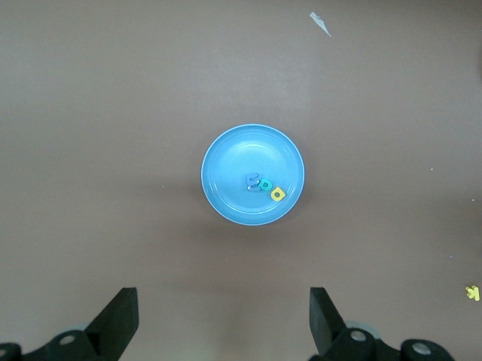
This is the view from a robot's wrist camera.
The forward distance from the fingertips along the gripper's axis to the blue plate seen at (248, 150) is 41.2 centimetres.
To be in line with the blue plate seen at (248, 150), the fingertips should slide 2.0 centimetres to the right.
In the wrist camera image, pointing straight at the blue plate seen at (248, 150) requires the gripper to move up.
